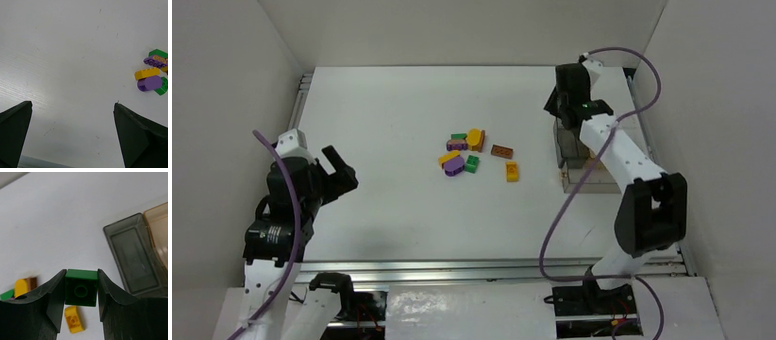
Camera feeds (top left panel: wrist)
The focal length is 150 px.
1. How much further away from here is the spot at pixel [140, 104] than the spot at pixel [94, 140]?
Approximately 6.3 centimeters.
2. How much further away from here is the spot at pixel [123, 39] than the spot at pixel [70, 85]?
Approximately 7.6 centimeters.
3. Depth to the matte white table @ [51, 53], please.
Approximately 38.0 centimeters.
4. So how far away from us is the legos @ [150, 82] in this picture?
Approximately 42.8 centimeters.
